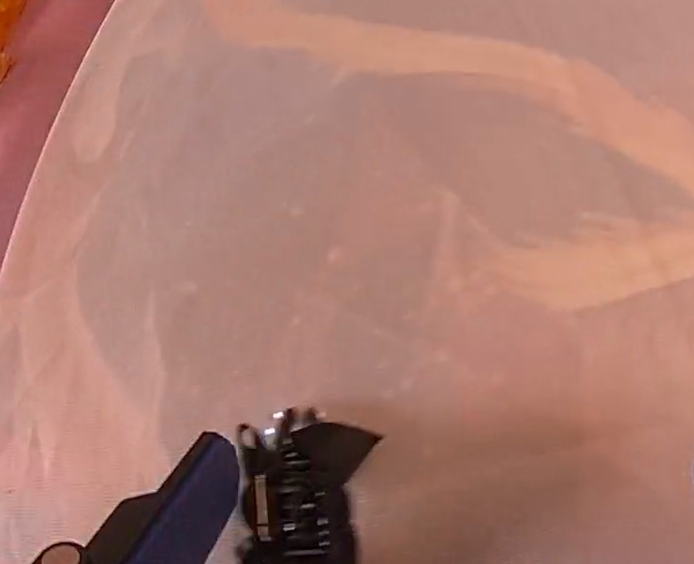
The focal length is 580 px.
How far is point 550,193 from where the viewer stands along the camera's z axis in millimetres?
210

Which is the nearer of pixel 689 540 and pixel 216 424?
pixel 689 540

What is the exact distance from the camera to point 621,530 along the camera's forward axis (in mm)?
149

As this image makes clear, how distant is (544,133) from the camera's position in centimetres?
22.4

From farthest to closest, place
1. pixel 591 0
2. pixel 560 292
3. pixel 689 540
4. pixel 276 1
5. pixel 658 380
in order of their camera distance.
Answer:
pixel 276 1 → pixel 591 0 → pixel 560 292 → pixel 658 380 → pixel 689 540

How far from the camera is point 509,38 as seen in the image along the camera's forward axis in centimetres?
25.6

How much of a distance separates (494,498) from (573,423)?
0.035m

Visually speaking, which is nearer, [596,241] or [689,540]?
[689,540]

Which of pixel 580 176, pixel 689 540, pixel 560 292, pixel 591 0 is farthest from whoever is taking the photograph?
pixel 591 0

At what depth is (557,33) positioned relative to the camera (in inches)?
9.97

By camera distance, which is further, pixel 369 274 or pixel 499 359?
pixel 369 274

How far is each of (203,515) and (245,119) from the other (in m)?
0.197

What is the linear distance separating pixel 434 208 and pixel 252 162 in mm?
83

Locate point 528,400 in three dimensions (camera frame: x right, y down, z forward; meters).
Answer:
(0.057, 0.038, 0.175)

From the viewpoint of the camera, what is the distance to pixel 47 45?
73.0 cm

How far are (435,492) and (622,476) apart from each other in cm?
5.9

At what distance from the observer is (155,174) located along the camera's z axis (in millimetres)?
252

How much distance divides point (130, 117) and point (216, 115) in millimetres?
53

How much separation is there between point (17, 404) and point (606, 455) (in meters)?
0.228

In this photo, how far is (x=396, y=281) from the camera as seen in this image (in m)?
0.204

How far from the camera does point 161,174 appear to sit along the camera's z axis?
252 millimetres

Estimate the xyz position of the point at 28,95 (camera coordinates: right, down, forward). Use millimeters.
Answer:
(-457, -251, 684)

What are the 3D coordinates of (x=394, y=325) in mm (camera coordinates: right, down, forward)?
(16, 15, 196)
